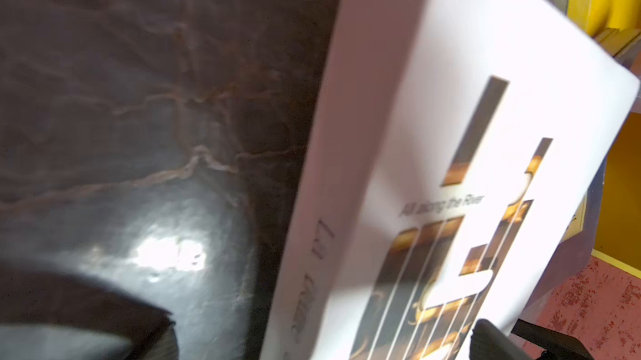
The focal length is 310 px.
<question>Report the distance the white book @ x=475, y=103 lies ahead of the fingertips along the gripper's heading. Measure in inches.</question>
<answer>In the pointing direction, the distance still to close between the jaws and the white book @ x=475, y=103 is 0.3in.</answer>
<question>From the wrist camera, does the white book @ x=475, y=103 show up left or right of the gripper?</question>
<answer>With the gripper as reference, the white book @ x=475, y=103 sits to the right.</answer>
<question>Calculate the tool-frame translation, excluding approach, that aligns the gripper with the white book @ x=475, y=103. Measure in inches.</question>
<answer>The alignment correction needed for the white book @ x=475, y=103 in the gripper frame is 1.4in right and 2.6in up.</answer>
